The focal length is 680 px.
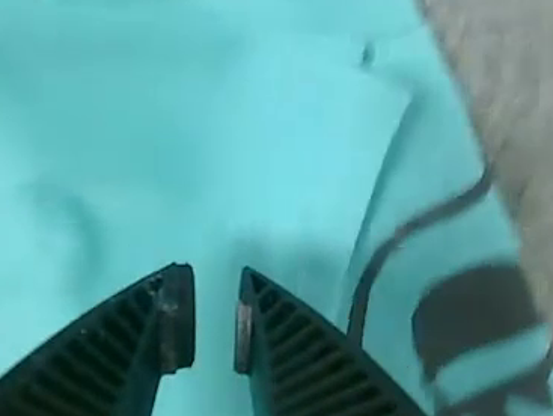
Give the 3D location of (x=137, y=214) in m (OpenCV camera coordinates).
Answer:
(-0.030, 0.002, 0.148)

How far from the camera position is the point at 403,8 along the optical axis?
15.6 cm

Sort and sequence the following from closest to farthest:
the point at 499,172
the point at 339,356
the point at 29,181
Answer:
the point at 339,356, the point at 29,181, the point at 499,172

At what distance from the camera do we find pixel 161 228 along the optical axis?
149 millimetres

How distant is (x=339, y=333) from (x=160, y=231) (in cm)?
5.2

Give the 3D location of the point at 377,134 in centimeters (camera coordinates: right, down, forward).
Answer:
(2.4, -1.7, 16.0)

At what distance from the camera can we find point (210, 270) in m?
0.15

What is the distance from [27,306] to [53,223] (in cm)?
1.9

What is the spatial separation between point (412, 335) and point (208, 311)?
5.4 centimetres

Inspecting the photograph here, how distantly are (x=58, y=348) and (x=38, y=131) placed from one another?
5.9 centimetres

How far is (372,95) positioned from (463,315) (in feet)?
0.20

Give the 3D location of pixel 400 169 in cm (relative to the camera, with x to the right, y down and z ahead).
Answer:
(3.0, -0.9, 16.5)

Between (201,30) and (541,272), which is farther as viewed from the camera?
(541,272)

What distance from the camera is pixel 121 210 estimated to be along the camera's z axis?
14.7 cm

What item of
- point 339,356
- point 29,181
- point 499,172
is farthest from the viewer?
point 499,172

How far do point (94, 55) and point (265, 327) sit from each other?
71 mm

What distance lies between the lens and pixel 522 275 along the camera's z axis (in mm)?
178

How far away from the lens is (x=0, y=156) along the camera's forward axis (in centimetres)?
14.3

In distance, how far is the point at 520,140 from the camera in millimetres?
170

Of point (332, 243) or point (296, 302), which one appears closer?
point (296, 302)

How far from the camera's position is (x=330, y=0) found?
0.502 feet

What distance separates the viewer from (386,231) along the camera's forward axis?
16.7 centimetres

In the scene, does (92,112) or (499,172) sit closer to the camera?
(92,112)
